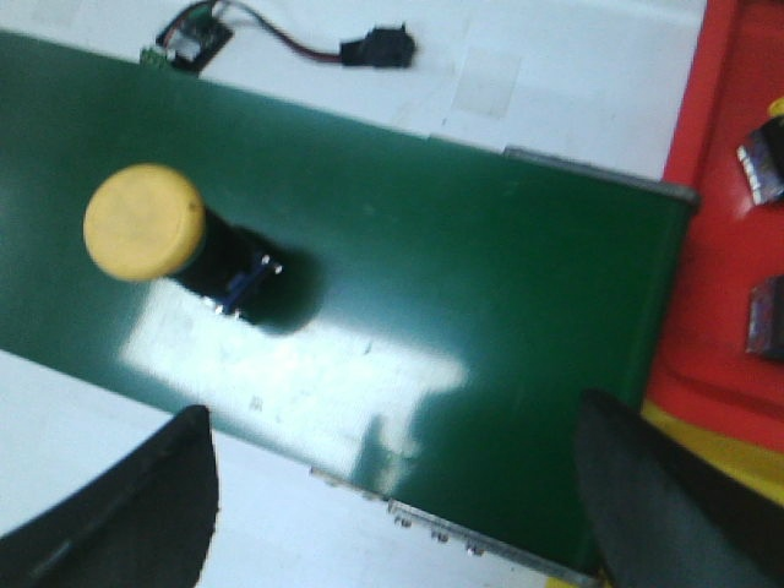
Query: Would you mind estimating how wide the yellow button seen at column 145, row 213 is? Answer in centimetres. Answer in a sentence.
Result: The physical width of the yellow button seen at column 145, row 213 comes out to 3.5 centimetres.
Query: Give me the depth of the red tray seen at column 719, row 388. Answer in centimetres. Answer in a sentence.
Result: The camera sees the red tray seen at column 719, row 388 at a depth of 27.5 centimetres.
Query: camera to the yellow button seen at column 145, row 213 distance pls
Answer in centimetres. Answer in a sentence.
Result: Looking through the camera, the yellow button seen at column 145, row 213 is about 17.8 centimetres away.
